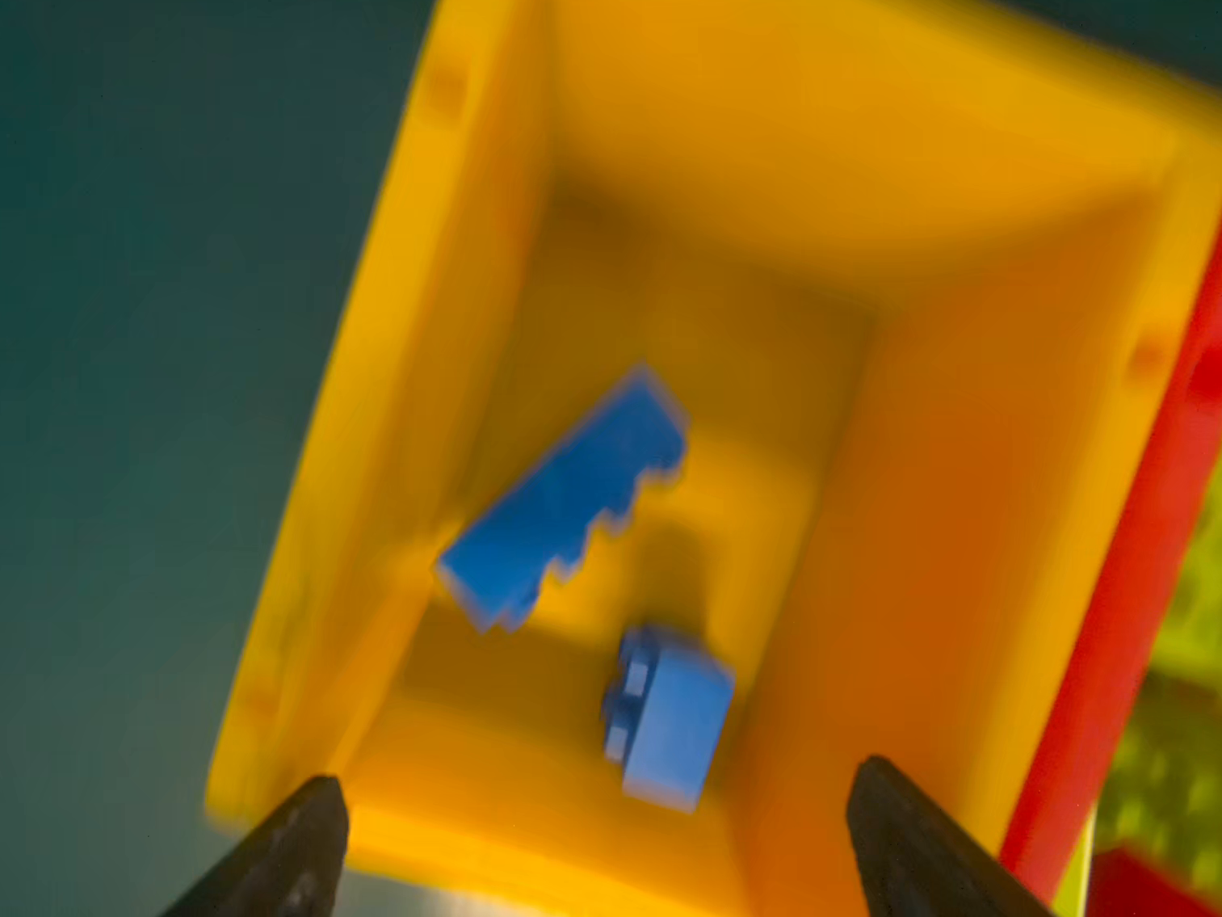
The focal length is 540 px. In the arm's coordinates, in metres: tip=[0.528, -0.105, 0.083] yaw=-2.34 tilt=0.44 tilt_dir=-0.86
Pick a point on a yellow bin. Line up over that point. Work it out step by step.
Yellow bin: pixel (742, 117)
Going straight down, the gripper lands at: (570, 652)
Gap right in the picture ≈ 0.032 m
Gap up in the picture ≈ 0.112 m
Picture right, in the arm's axes = (cos(yaw), sin(yaw)) = (cos(-2.34), sin(-2.34)) = (-0.696, -0.718)
Picture up, in the arm's axes = (-sin(yaw), cos(yaw)) = (0.718, -0.696)
Move = gap right × picture right + gap up × picture up = 0.032 × (-0.696, -0.718) + 0.112 × (0.718, -0.696) = (0.058, -0.101) m
New position = tip + move = (0.528, -0.105) + (0.058, -0.101) = (0.586, -0.206) m
Distance to move = √(0.058² + (-0.101)²) = 0.116 m
Lined up already (within 0.02 m)? 0.116 ≥ 0.02, so no
